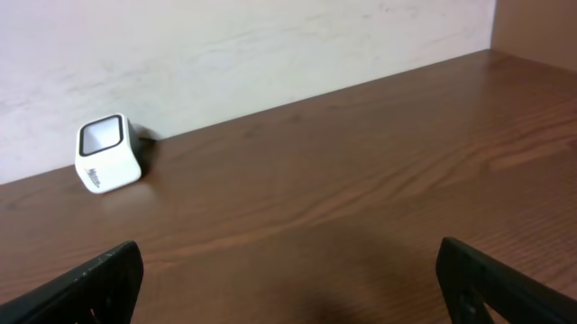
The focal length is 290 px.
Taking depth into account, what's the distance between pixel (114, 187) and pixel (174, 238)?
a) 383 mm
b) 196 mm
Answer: b
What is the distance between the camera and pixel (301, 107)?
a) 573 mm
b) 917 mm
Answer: a
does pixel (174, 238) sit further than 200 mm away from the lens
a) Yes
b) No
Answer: a
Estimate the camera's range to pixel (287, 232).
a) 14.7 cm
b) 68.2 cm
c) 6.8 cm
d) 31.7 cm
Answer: d
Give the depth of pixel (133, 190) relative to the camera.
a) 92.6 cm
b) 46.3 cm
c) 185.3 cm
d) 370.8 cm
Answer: b
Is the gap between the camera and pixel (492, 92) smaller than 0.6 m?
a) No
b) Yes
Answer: b
